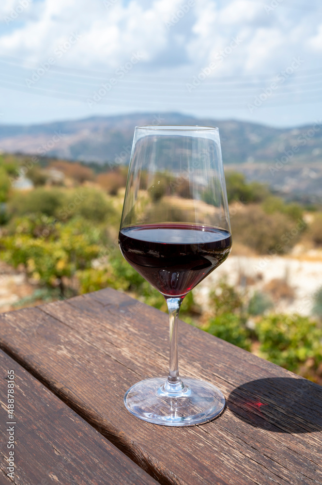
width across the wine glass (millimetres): 86
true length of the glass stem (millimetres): 77
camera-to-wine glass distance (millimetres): 488
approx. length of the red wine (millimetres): 84
